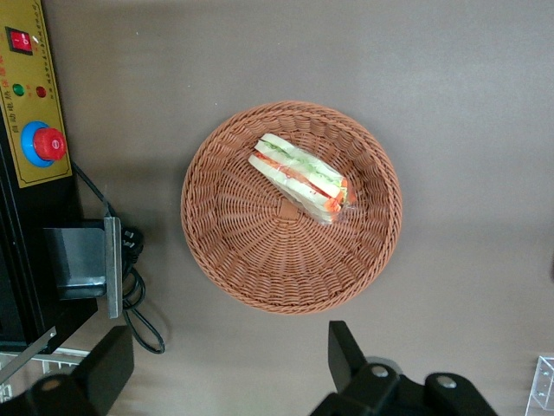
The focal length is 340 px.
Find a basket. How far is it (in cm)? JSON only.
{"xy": [280, 262], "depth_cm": 51.4}
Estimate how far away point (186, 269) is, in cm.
54.1
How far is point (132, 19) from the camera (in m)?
0.447
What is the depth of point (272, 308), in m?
0.488
